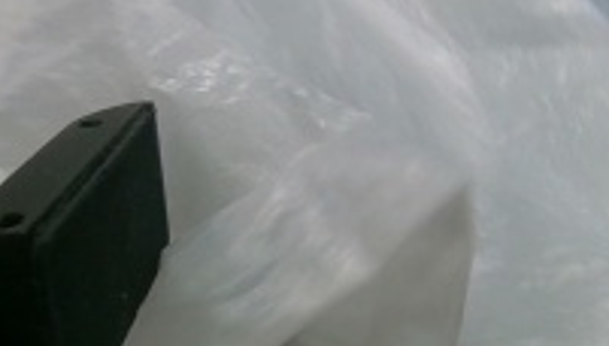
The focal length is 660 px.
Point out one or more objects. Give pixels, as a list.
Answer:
- bag (359, 104)

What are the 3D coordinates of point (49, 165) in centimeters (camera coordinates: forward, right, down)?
(9.0, -3.3, -0.1)

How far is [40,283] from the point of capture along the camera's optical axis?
0.247 ft

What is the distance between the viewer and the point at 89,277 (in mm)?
85

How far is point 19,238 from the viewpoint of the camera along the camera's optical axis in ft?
0.242

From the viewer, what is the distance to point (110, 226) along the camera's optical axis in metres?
0.092

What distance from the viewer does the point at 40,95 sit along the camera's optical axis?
0.140 meters

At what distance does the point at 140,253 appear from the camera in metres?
0.102

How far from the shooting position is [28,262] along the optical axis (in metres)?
0.074

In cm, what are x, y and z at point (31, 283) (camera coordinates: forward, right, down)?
(7.5, -3.0, 1.2)

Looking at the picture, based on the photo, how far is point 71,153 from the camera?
9.2 centimetres

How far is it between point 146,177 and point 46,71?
5.1 cm
